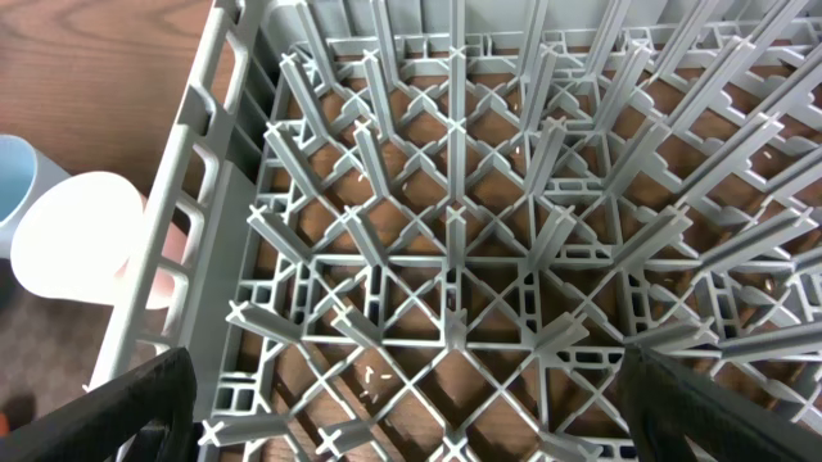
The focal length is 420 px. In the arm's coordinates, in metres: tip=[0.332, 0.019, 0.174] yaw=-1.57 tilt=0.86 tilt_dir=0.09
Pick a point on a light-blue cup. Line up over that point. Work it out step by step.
Light-blue cup: pixel (23, 161)
Going straight down, the gripper lands at: (438, 405)
Gap right in the picture ≈ -0.270 m
Gap up in the picture ≈ 0.147 m
Picture right, in the arm's axes = (cos(yaw), sin(yaw)) = (cos(-1.57), sin(-1.57)) = (0.001, -1.000)
Picture up, in the arm's axes = (-sin(yaw), cos(yaw)) = (1.000, 0.001)
Move = gap right * picture right + gap up * picture up = -0.270 * (0.001, -1.000) + 0.147 * (1.000, 0.001) = (0.147, 0.270) m
New position = tip + move = (0.332, 0.019) + (0.147, 0.270) = (0.479, 0.289) m
Distance to move = sqrt(0.147^2 + 0.270^2) = 0.307 m
Lined up to begin with (within 0.02 m)? 0.307 >= 0.02, so no
